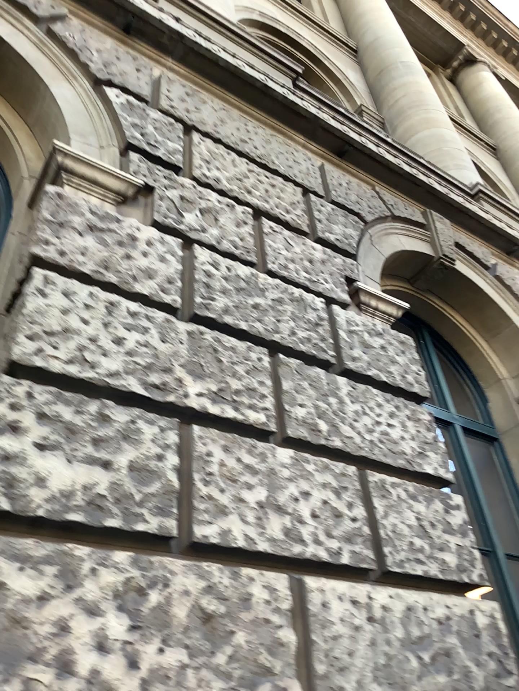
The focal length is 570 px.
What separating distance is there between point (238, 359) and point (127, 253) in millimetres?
666

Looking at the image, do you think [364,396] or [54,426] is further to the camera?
[364,396]

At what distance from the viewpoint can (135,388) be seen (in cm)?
212

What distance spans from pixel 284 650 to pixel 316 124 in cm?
384

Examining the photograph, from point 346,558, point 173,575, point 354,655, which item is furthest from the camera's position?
point 346,558

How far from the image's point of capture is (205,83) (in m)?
3.97

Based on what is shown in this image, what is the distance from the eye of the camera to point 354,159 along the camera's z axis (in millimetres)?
4754

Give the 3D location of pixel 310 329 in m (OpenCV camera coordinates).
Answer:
(0.27, -0.05, 2.97)

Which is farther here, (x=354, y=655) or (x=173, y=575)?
(x=354, y=655)

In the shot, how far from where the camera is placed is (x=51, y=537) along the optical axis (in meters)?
1.67

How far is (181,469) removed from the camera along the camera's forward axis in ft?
6.75

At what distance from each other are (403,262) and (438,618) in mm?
3003

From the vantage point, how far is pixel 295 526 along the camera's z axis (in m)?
2.19

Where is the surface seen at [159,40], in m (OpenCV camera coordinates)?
(-0.65, -1.97, 3.79)

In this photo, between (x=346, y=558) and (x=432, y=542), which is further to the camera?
(x=432, y=542)

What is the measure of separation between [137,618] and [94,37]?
321 cm

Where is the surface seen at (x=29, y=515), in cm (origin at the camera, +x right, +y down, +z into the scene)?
(-66, 51, 166)

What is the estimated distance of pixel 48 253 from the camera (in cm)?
227

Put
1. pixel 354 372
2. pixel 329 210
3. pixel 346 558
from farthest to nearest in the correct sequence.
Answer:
1. pixel 329 210
2. pixel 354 372
3. pixel 346 558

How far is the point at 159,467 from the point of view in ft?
6.56

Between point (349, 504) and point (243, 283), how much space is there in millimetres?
1174

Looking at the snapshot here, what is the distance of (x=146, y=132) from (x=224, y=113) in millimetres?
891

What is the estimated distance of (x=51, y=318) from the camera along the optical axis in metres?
2.08
